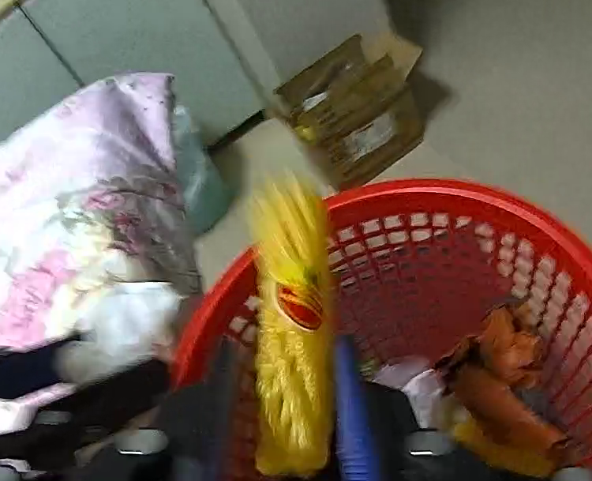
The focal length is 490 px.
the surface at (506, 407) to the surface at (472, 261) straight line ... 3.2 inches
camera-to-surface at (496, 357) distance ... 8.4 inches
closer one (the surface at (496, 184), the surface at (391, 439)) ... the surface at (391, 439)
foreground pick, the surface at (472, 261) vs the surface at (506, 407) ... the surface at (506, 407)
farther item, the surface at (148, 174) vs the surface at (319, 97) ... the surface at (319, 97)
